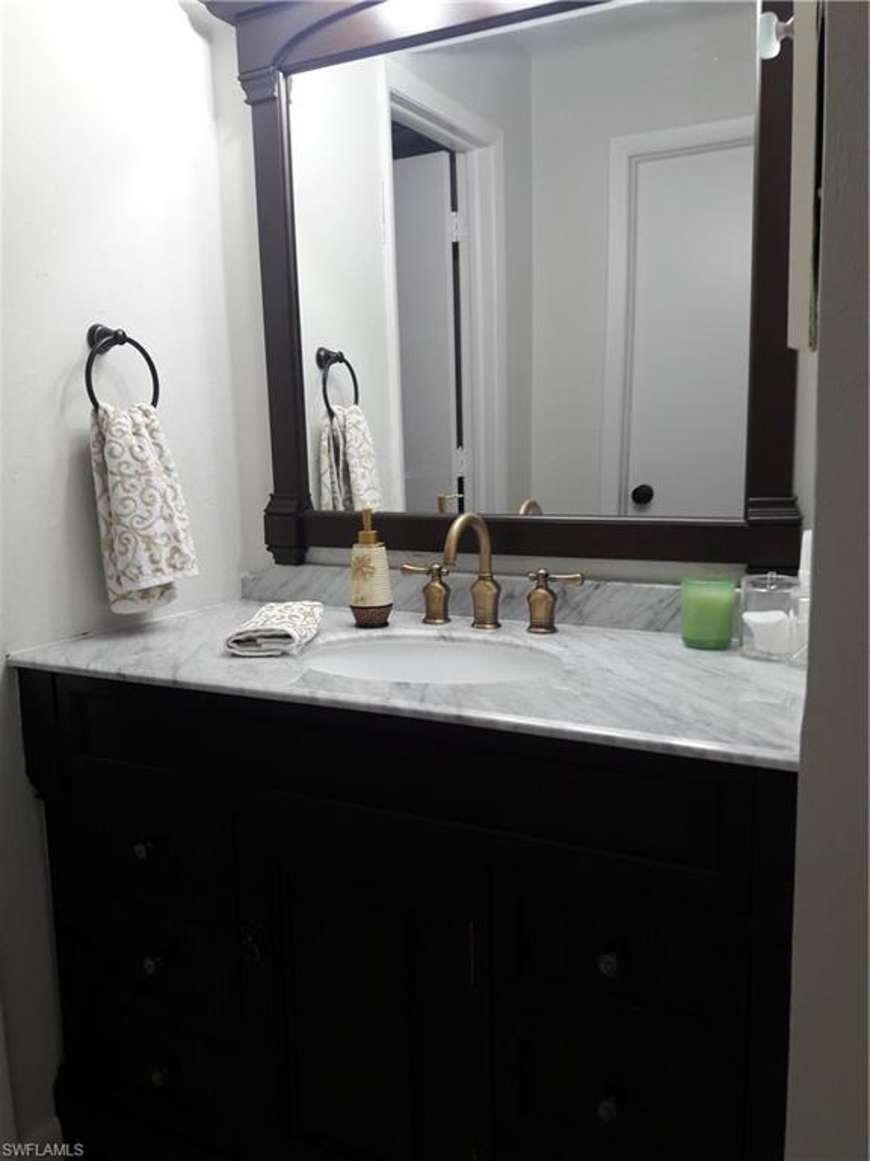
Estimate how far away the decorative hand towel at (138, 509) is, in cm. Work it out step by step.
Edge pixels: (128, 407), (155, 608)
True size ≈ 35.0 cm
Size in the image = sqrt((155 - 128)^2 + (608 - 407)^2) = 203 px
Focal length ≈ 940 px
Distance from the camera = focal length * true size / size in the image = 940 * 35.0 / 203 = 162.1 cm
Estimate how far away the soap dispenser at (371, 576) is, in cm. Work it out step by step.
Edge pixels: (370, 510), (369, 628)
True size ≈ 21.3 cm
Size in the image = sqrt((370 - 369)^2 + (628 - 510)^2) = 118 px
Distance from the camera = focal length * true size / size in the image = 940 * 21.3 / 118 = 169.7 cm
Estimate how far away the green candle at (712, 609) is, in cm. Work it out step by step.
Edge pixels: (708, 576), (708, 651)
True size ≈ 11.9 cm
Size in the image = 651 - 576 = 75 px
Distance from the camera = focal length * true size / size in the image = 940 * 11.9 / 75 = 149.1 cm
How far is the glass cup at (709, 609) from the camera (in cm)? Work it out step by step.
Edge pixels: (709, 576), (709, 651)
True size ≈ 11.9 cm
Size in the image = 651 - 576 = 75 px
Distance from the camera = focal length * true size / size in the image = 940 * 11.9 / 75 = 149.1 cm
